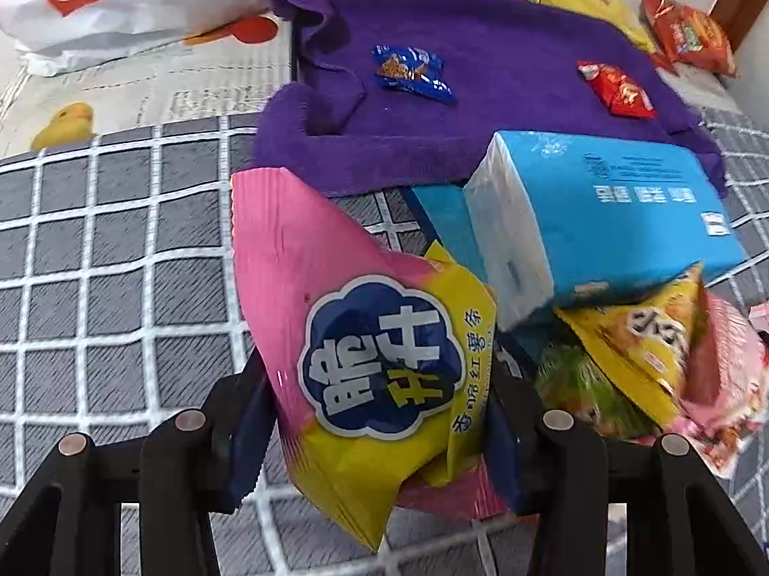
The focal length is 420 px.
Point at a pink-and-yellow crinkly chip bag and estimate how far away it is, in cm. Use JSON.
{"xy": [374, 343], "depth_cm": 8.3}
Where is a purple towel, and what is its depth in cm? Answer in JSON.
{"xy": [539, 45], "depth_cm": 34.0}
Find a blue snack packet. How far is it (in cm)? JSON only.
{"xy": [408, 69], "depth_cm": 27.0}
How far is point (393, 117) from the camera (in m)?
0.261
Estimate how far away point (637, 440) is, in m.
0.120
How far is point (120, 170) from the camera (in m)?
0.213
